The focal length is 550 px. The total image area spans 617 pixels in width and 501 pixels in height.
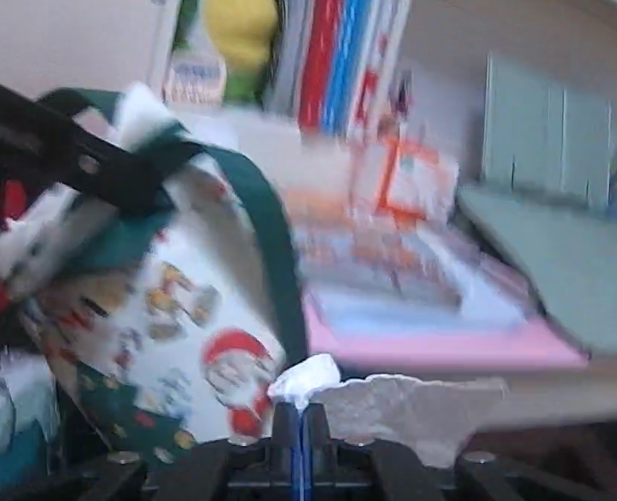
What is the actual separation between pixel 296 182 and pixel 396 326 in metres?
0.328

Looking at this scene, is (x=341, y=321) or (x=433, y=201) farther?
(x=433, y=201)

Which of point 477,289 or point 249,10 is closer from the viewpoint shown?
point 477,289

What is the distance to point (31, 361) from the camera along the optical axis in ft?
2.647

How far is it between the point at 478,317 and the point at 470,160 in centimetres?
57.3

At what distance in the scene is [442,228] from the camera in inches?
29.25

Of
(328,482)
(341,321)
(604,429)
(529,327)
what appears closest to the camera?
(328,482)

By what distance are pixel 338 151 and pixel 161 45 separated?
0.872 feet

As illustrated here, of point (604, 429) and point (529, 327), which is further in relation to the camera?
point (604, 429)

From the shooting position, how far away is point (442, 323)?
0.469m

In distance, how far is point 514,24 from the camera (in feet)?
2.986

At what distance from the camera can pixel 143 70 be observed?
816 mm

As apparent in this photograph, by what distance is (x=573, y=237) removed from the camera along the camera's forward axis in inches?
29.72

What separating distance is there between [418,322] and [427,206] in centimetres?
29.6

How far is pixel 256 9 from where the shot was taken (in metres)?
0.664

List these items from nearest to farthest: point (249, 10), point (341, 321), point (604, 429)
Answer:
point (341, 321) < point (249, 10) < point (604, 429)

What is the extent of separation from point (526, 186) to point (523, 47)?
0.289 metres

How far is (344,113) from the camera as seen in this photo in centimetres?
69.6

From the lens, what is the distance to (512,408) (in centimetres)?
50.8

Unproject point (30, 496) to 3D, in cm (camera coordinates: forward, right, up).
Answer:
(7.0, -4.2, -3.7)

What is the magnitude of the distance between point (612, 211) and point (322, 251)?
0.759 m

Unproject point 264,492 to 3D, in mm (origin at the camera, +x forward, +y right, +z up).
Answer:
(89, -7, -42)

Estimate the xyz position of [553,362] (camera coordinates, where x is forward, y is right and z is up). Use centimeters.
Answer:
(48.0, 23.1, -10.3)
